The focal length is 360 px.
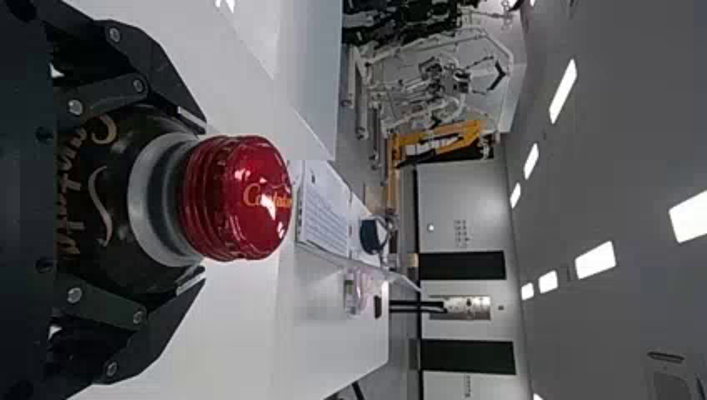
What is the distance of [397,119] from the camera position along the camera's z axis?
541.3cm

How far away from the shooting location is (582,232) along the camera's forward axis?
4.659m

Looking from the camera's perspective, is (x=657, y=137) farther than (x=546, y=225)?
No

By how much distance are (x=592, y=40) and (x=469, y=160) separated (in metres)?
4.643

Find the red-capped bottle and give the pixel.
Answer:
(237, 199)

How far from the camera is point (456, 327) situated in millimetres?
8174

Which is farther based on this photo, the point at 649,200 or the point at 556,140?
the point at 556,140

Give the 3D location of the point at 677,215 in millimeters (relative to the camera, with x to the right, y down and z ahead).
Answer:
(2443, 132, 2745)

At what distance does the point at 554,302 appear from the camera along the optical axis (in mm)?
5837

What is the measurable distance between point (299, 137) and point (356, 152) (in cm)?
385.0

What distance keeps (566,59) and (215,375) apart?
5.986 metres

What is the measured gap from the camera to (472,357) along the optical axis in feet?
26.083

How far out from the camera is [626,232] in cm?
356.5

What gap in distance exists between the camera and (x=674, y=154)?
111.34 inches

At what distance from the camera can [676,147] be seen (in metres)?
2.812

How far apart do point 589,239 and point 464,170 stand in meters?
4.442

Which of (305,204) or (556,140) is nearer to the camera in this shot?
(305,204)

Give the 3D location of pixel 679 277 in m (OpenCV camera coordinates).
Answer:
(2.503, 0.616, 2.800)
